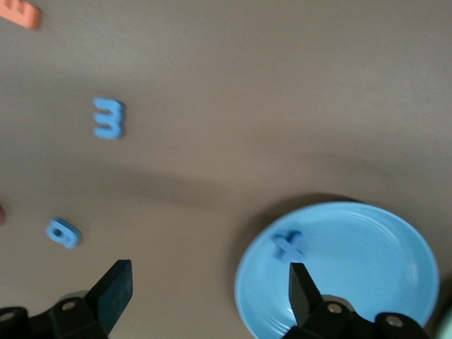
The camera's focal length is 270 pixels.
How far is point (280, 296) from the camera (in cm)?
30.4
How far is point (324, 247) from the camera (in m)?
0.286
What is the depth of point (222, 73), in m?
0.250
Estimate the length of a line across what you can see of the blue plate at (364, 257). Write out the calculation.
Real size ≈ 18.8 cm
Opposite edges: (236, 277), (433, 258)
Size in the image = √((433 − 236)² + (277 − 258)²) = 198 px
